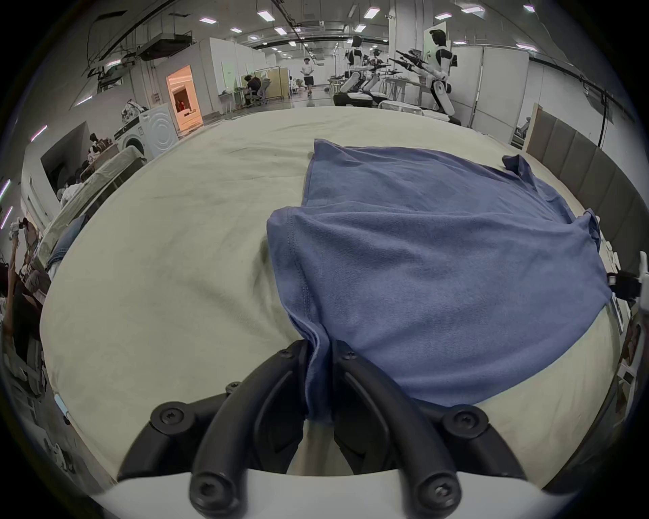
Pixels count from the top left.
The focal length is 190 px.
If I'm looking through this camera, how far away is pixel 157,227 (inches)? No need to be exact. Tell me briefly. The distance between the lens and pixel 157,227 is 7 inches.
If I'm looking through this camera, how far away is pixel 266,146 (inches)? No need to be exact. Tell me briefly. The distance between the lens and pixel 266,146 is 12 inches.
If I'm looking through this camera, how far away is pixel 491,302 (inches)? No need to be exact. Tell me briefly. The distance between the lens and pixel 491,302 is 5 inches.
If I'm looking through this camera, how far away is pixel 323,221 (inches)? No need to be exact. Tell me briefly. The distance between the lens and pixel 323,221 is 7 inches.
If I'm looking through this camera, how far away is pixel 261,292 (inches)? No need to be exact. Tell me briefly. The distance between the lens and pixel 261,292 is 5 inches.
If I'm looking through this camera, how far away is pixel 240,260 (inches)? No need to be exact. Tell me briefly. The distance between the lens and pixel 240,260 is 5 inches.
